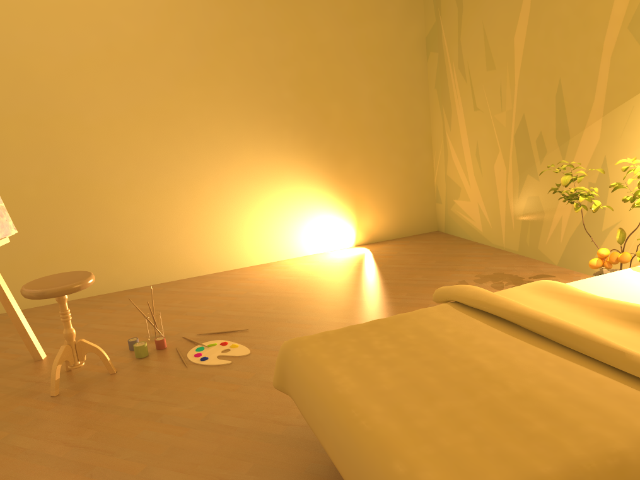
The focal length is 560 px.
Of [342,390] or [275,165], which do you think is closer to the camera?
[342,390]

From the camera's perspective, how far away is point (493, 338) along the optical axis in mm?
1901

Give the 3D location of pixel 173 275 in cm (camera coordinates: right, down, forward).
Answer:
(-123, 30, 470)

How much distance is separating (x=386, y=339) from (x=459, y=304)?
0.42 m

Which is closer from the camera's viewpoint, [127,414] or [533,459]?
[533,459]

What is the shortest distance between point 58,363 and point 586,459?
2.48m

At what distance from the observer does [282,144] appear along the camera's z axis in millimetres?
4818

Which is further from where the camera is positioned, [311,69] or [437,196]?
[437,196]

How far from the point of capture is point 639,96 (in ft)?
10.3

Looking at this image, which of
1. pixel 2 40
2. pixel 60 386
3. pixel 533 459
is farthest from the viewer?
pixel 2 40

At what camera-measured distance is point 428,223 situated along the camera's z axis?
5.44 metres

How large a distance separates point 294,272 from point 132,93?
1.90 metres

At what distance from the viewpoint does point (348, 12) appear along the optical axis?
481cm

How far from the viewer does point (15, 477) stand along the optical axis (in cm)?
214

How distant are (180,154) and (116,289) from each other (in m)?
1.21

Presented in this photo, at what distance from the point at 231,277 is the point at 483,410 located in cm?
336

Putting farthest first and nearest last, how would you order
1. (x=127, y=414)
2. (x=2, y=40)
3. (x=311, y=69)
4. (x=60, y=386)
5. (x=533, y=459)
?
(x=311, y=69)
(x=2, y=40)
(x=60, y=386)
(x=127, y=414)
(x=533, y=459)

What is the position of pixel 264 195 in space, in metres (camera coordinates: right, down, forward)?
(-0.48, -0.38, 4.84)

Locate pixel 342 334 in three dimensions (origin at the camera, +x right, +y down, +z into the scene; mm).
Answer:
(82, 350, 2069)

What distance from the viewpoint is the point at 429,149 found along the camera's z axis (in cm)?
530

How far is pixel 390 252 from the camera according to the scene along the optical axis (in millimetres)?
4851

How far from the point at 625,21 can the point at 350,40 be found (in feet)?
7.59

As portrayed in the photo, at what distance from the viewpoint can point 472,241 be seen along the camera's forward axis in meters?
4.93
